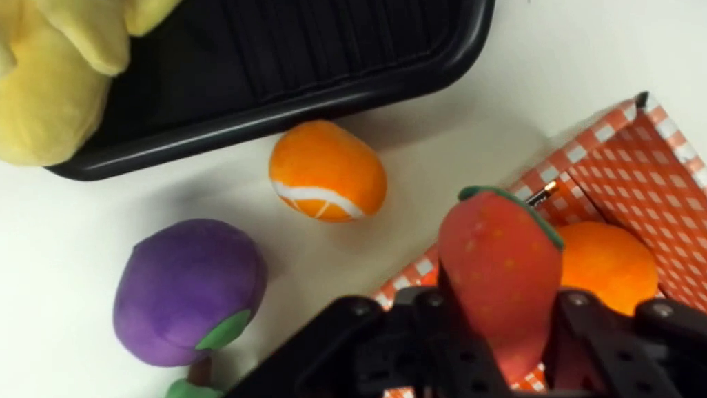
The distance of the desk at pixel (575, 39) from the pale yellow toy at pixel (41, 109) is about 24.3 centimetres.
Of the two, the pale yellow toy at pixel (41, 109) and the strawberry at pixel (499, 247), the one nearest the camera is the strawberry.
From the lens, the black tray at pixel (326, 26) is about 25.2 centimetres away.
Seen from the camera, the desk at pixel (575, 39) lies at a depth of 24.3 centimetres.
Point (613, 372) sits 8.9 centimetres from the camera.
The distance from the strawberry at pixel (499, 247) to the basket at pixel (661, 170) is 9.4 centimetres.
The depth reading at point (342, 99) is 24.1 centimetres.
